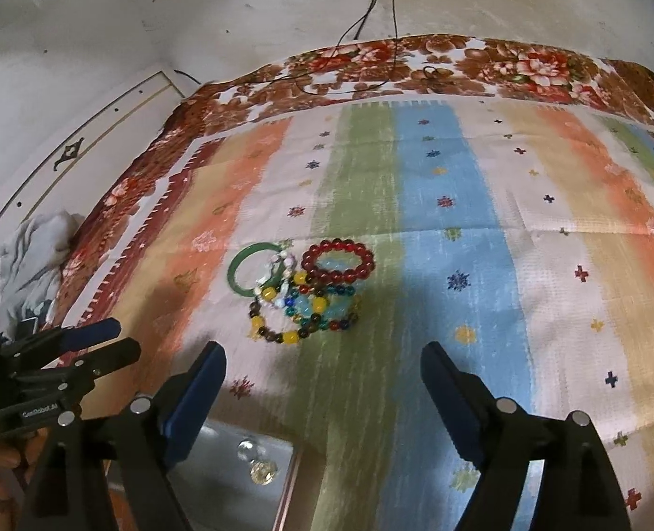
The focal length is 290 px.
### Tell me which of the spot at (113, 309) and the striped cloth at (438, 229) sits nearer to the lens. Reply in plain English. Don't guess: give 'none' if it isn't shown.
The striped cloth at (438, 229), it seems.

